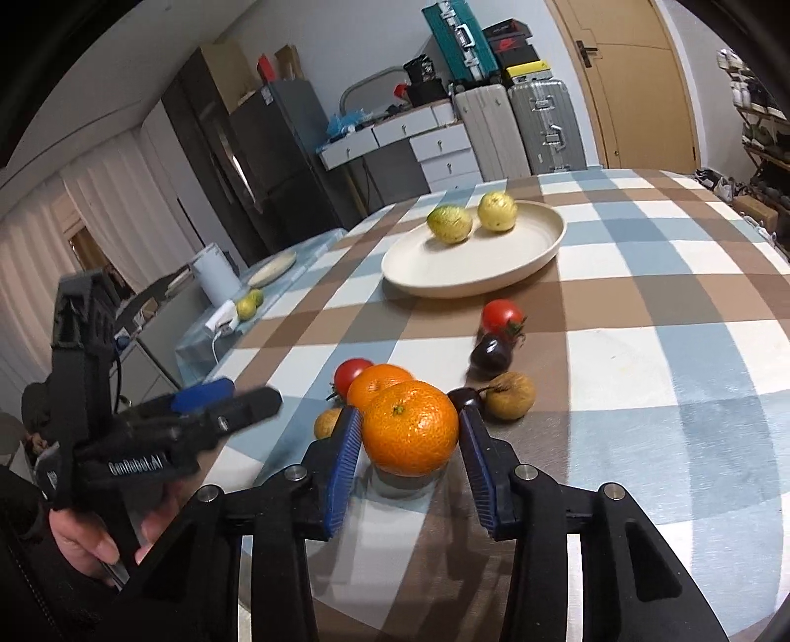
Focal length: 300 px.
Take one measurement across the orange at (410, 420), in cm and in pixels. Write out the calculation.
Real size: about 3.9 cm
Endpoints: (410, 381), (410, 476)
Size in pixels = 476 - 381 = 95 px
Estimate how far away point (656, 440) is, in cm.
10.7
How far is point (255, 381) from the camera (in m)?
0.289
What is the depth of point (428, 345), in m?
0.230
